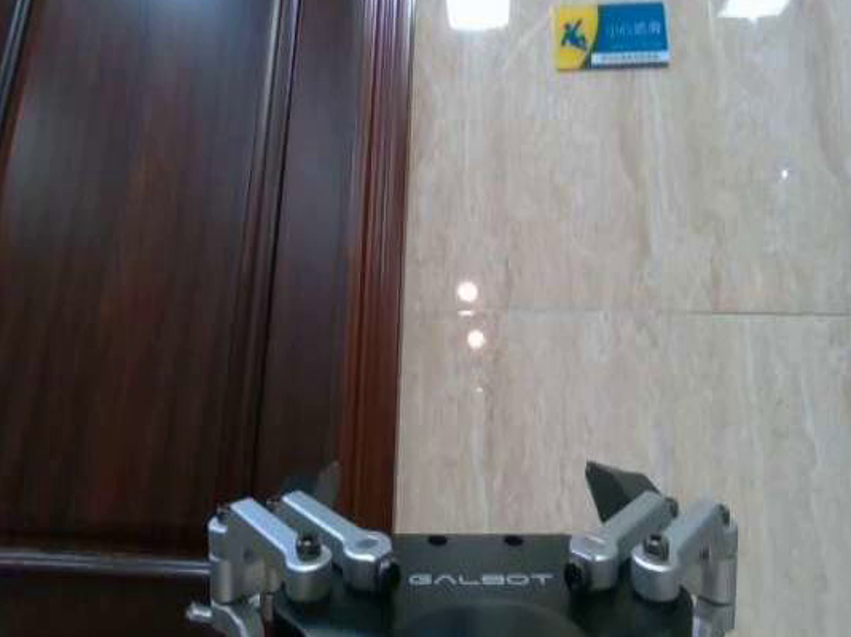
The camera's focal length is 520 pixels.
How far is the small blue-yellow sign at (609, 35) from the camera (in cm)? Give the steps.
True size ≈ 12.7 cm
Edge pixels: (555, 38), (666, 33)
Size in the image = √((666 - 555)² + (38 - 33)²) = 111 px
Distance = focal length · true size / size in the image = 520 · 12.7 / 111 = 59.5 cm
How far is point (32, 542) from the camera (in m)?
0.640
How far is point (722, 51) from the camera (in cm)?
58.1
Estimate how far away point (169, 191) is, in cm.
72.8
